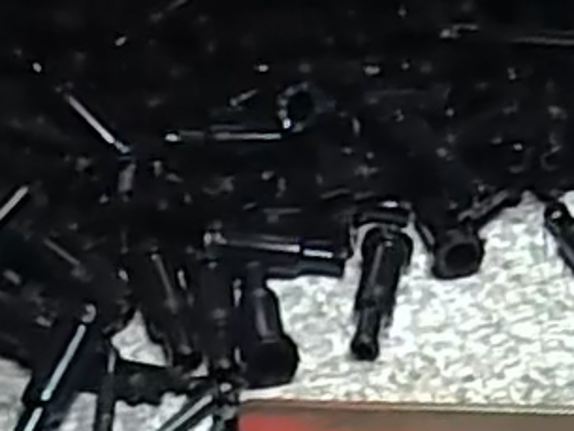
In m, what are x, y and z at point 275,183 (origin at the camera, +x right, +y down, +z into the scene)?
(-0.005, -0.016, 0.549)

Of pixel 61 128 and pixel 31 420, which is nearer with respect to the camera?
pixel 31 420

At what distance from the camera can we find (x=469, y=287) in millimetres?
516

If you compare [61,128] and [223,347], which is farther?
[61,128]

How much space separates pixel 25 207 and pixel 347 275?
0.148m

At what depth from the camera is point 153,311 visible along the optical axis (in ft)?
1.641

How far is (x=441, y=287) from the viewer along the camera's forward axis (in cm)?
51.7

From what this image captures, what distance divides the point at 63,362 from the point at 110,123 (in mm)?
167

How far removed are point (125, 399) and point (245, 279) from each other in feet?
0.271

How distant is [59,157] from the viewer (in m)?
0.556

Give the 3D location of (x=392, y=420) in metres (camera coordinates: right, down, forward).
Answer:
(0.040, 0.078, 0.421)

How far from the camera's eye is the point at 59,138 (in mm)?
568

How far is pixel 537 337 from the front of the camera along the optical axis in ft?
1.595

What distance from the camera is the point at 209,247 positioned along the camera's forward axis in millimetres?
516

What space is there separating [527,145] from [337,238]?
0.338ft

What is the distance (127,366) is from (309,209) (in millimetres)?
124

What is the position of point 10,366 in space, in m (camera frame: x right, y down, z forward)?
(-0.116, 0.064, 0.491)

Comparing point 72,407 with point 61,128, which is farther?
point 61,128

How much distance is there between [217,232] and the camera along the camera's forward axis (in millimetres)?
518

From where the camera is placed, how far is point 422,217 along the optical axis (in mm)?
543

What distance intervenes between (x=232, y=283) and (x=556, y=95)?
19.4 centimetres
